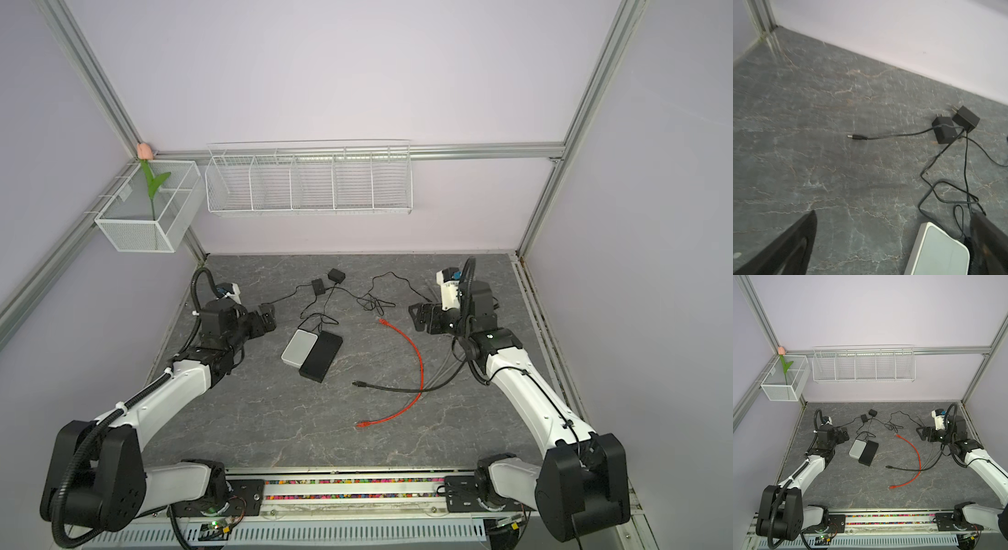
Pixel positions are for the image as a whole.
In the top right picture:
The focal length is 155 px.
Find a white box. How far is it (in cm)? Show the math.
Position in the image: (937, 250)
Edges: (912, 248), (967, 248)
Apparent span = 967 - 912 = 55 px
True span ≈ 7.7 cm
Distance from the camera = focal length * true span / apparent span = 155 * 7.7 / 55 = 21.7 cm
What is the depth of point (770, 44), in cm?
34.2
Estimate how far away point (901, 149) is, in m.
0.293
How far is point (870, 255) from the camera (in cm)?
20.3
